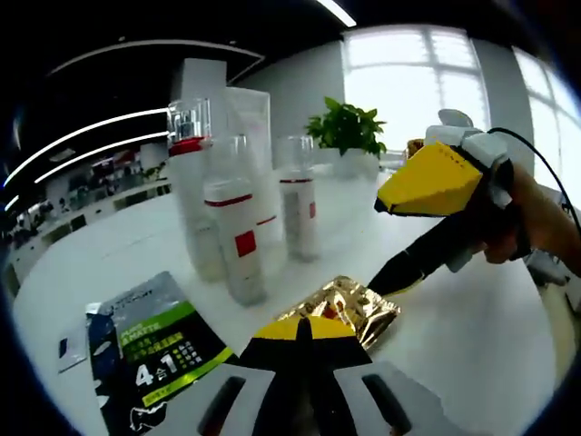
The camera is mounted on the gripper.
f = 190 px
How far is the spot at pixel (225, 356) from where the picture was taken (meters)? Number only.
0.092
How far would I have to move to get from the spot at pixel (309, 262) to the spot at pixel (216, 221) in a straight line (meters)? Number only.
0.111
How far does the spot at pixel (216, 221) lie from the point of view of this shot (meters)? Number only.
0.112
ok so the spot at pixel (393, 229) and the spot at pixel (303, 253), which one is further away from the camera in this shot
spot at pixel (393, 229)
